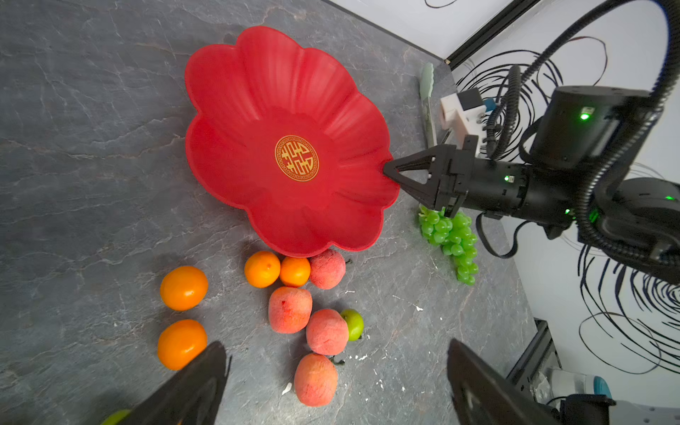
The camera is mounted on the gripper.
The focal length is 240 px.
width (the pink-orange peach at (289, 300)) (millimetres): 39
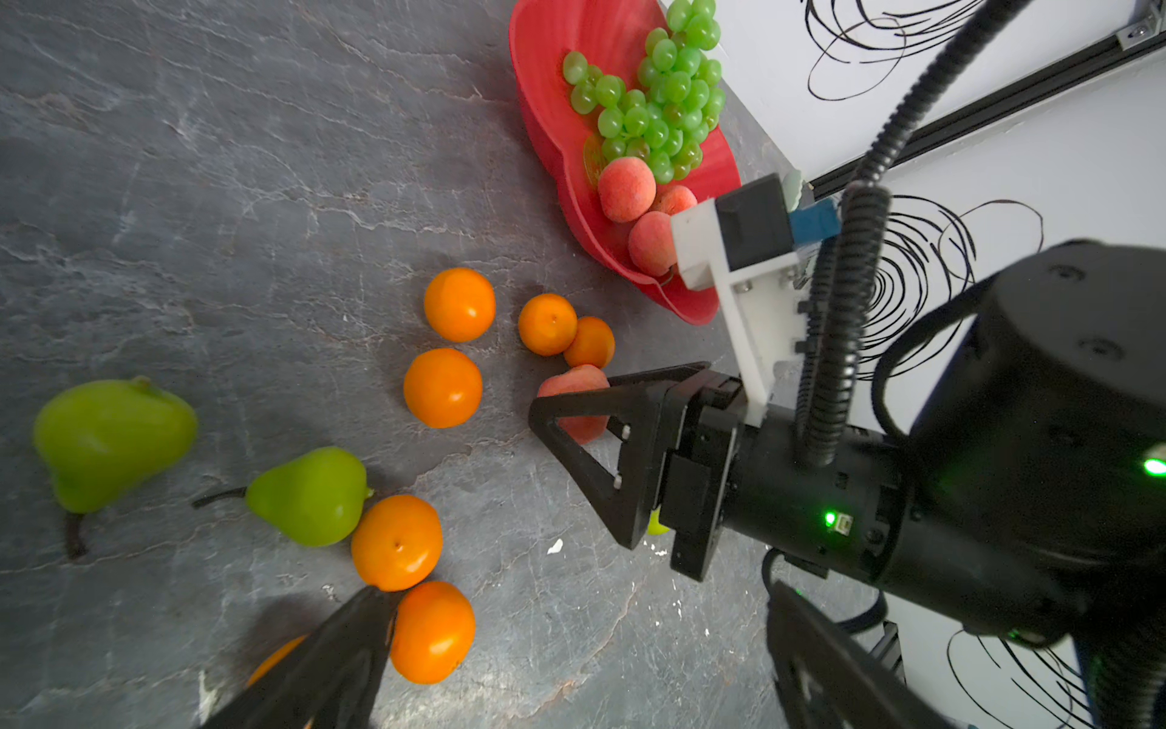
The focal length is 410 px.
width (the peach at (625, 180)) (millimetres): 40
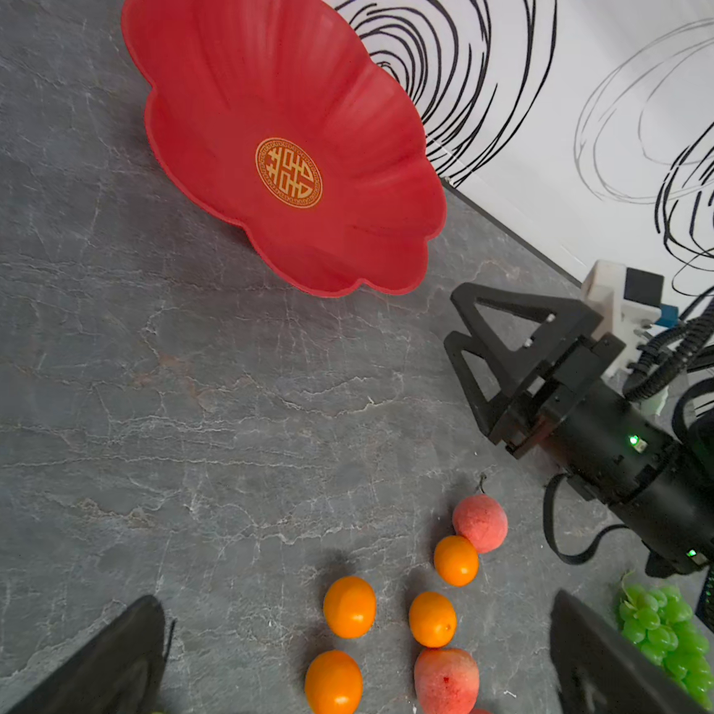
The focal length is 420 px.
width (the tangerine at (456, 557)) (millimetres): 33
